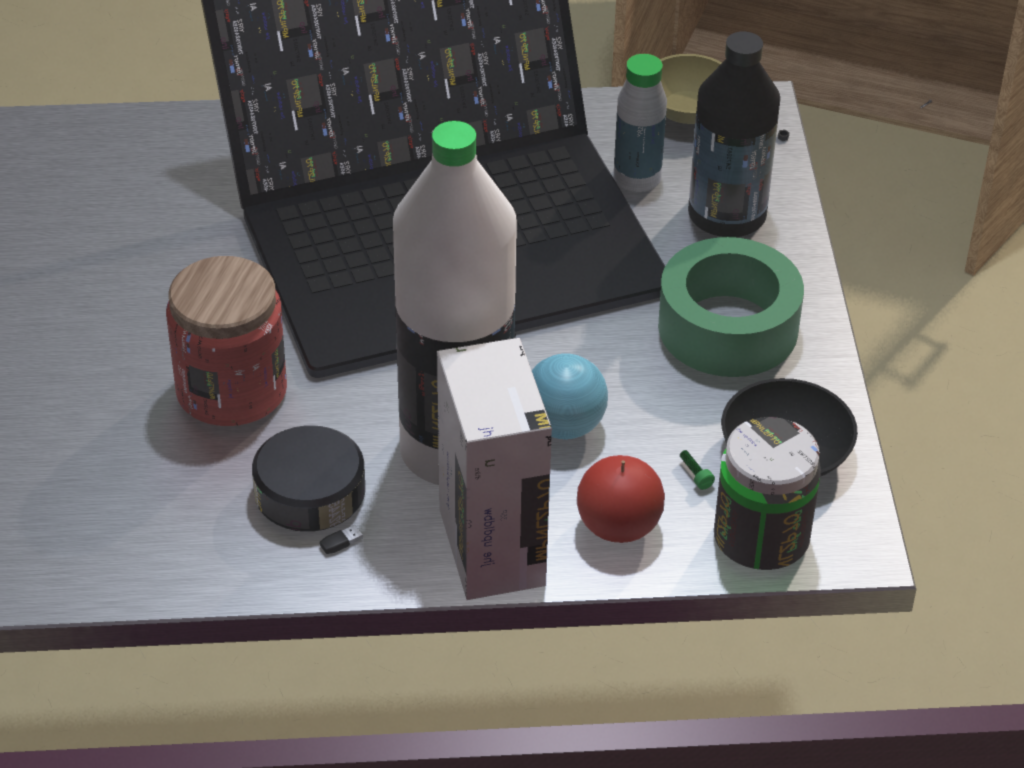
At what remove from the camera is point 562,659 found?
106.76 inches

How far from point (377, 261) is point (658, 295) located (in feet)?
0.775

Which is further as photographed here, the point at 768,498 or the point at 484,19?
the point at 484,19

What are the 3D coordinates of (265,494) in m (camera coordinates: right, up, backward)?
(-0.184, -0.083, -1.772)

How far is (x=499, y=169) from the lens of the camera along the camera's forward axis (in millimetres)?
2069

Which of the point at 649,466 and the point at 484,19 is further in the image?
the point at 484,19

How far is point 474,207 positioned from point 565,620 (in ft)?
1.060

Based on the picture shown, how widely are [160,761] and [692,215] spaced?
0.797 m

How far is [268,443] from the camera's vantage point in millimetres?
1803

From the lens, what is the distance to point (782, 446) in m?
1.720

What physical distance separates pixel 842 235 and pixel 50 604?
1732 mm

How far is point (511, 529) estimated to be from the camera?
1.697m

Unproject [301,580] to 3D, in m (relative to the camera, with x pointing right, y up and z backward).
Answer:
(-0.156, -0.145, -1.754)

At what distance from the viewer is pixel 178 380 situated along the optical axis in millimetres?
1849

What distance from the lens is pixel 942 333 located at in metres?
3.100

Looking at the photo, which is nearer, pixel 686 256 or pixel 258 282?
pixel 258 282

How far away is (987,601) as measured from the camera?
2.780m
